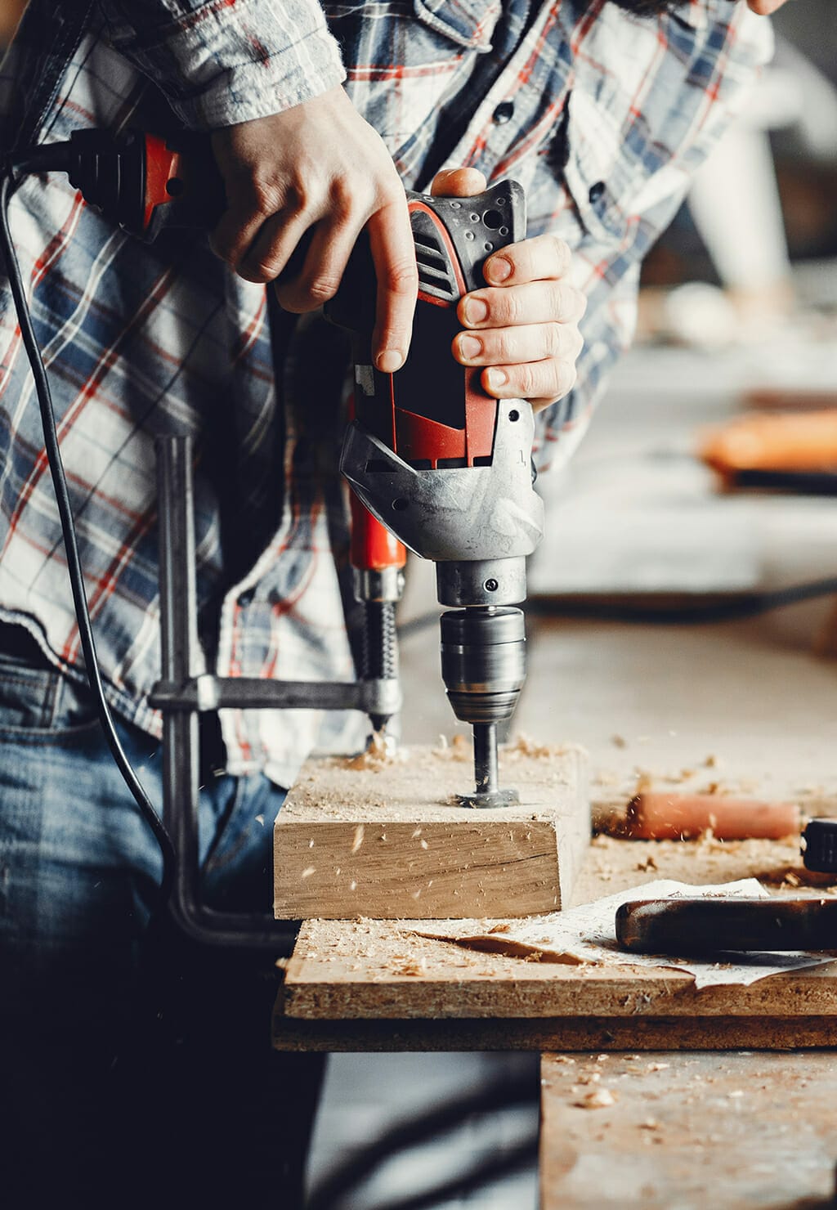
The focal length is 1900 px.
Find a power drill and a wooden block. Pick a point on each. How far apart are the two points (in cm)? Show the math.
Power drill: at (398, 420), depth ≈ 98.6 cm
Wooden block: at (431, 837), depth ≈ 97.4 cm
Gap across the image ≈ 21.6 cm
Depth gap = 98.6 - 97.4 = 1.2 cm
Total distance = sqrt(gap across the image^2 + depth gap^2) = sqrt(21.6^2 + 1.2^2) = 21.6 cm
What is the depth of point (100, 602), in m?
1.159
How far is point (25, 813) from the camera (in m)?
1.136
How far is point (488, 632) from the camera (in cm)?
99.4
